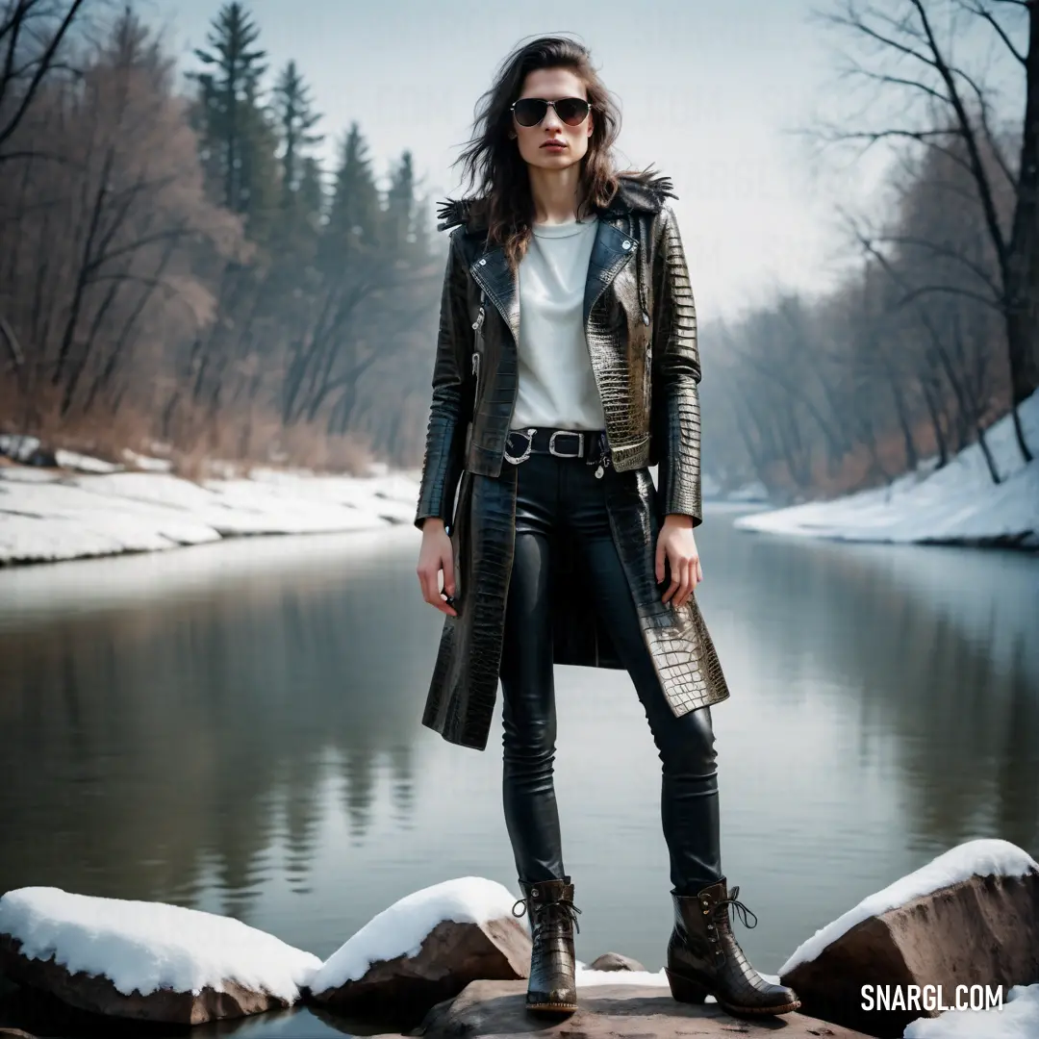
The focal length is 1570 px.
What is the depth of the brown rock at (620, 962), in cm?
335.2
